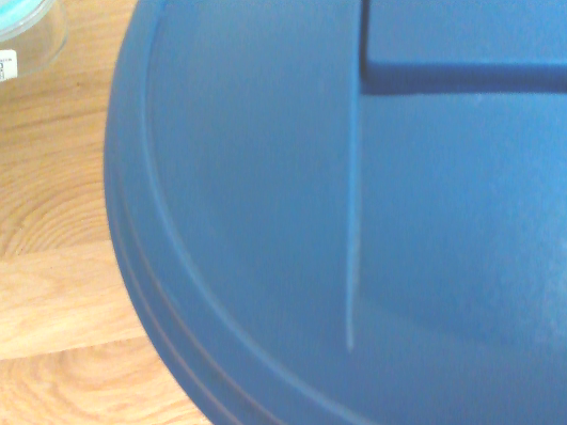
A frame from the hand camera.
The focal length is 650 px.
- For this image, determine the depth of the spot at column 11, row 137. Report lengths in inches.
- 13.5 inches
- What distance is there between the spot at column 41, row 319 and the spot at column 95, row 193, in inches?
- 2.6 inches
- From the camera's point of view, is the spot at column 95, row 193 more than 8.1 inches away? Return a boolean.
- true
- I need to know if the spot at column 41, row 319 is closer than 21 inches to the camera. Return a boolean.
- true
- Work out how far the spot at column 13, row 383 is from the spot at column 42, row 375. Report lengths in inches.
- 0.5 inches
